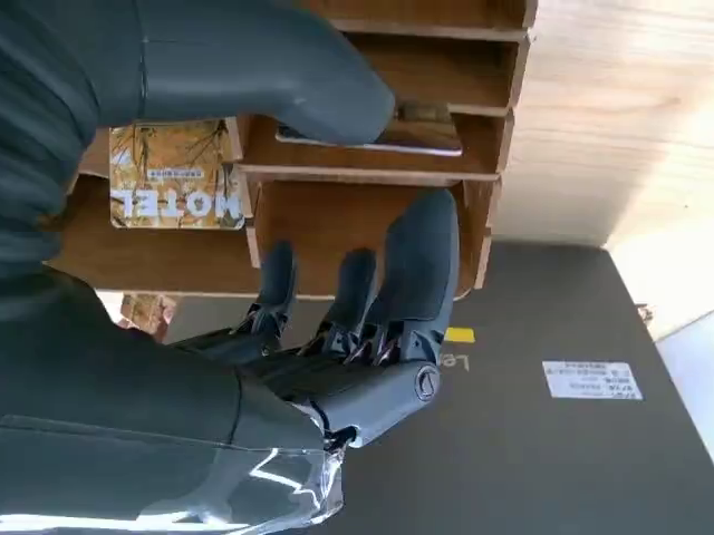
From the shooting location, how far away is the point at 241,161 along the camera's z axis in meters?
0.185

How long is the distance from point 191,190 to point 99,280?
58 mm

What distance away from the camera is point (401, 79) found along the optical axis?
18.7cm

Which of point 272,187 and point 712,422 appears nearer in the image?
point 272,187

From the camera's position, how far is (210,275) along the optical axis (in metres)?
0.216

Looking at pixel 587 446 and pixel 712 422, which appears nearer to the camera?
pixel 587 446

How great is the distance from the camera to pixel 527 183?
36.9 cm

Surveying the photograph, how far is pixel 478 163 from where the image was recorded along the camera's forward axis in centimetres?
19.2

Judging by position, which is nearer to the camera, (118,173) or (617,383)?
(118,173)

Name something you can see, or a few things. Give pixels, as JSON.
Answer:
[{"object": "pale card", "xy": [409, 134]}]

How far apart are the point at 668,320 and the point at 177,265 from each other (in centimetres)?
62.0

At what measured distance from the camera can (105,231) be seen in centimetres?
22.6

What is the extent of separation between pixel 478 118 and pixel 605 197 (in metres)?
0.231

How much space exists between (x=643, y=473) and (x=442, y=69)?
10.52 inches

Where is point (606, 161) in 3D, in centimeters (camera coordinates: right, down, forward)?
(18.5, -7.9, 34.4)

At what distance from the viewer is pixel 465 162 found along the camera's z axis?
19.2cm

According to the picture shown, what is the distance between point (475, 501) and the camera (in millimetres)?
271

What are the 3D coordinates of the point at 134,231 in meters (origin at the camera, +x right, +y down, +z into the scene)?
(-0.101, -0.016, 0.227)
